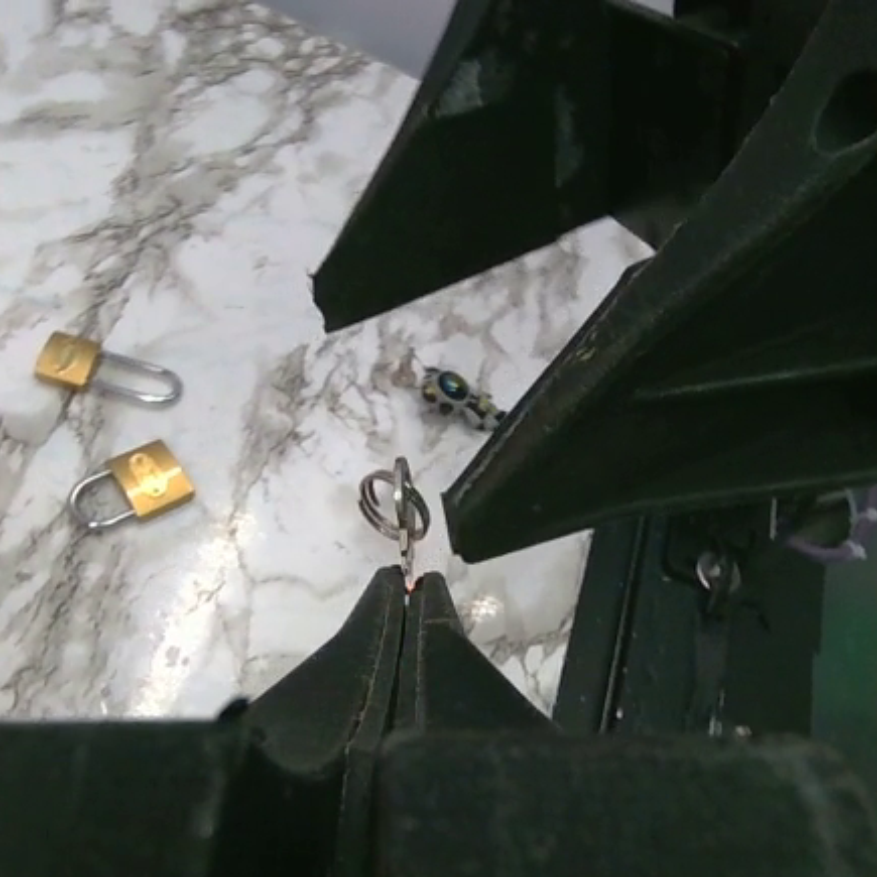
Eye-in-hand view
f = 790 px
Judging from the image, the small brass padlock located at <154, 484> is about 59 millimetres long.
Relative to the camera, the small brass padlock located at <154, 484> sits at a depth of 404 millimetres.
